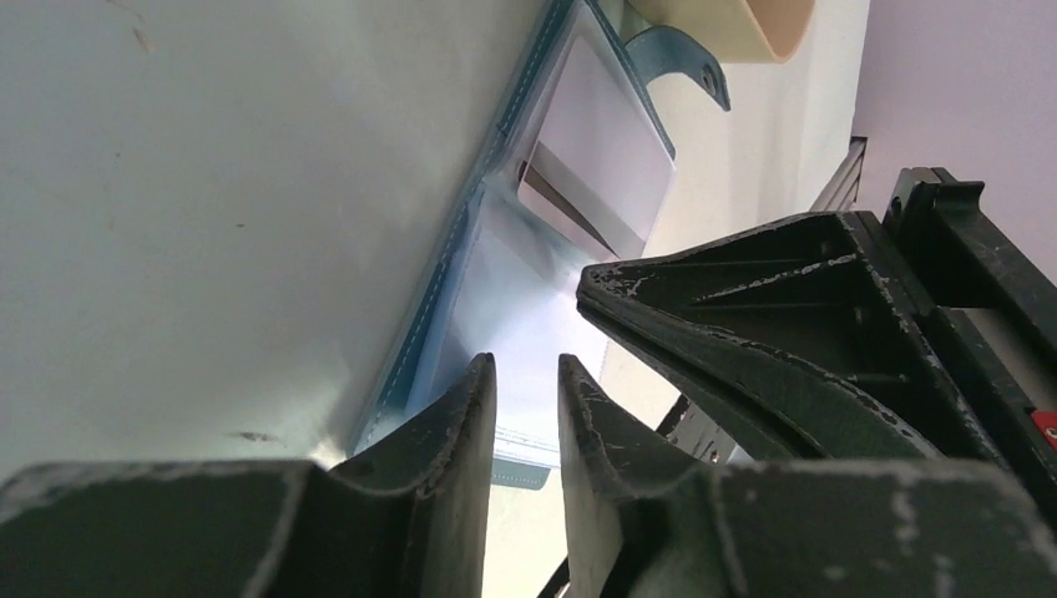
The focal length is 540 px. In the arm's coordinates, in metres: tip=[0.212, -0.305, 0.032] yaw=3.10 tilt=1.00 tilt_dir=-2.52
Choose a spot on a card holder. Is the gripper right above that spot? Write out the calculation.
Card holder: pixel (552, 171)
Spot straight below the gripper: (482, 349)
Gap right in the image ~ 0.030 m
Gap up in the image ~ 0.050 m
Image right, in the arm's axes = (cos(yaw), sin(yaw)) = (cos(3.10), sin(3.10)) = (-0.999, 0.042)
Image up, in the arm's axes = (-sin(yaw), cos(yaw)) = (-0.042, -0.999)
Move = gap right * image right + gap up * image up = 0.030 * (-0.999, 0.042) + 0.050 * (-0.042, -0.999) = (-0.032, -0.049) m
Target = tip + move = (0.212, -0.305) + (-0.032, -0.049) = (0.180, -0.354) m
Distance to move = sqrt((-0.032)**2 + (-0.049)**2) = 0.059 m
Lined up (within 0.02 m)? 0.059 >= 0.02, so no
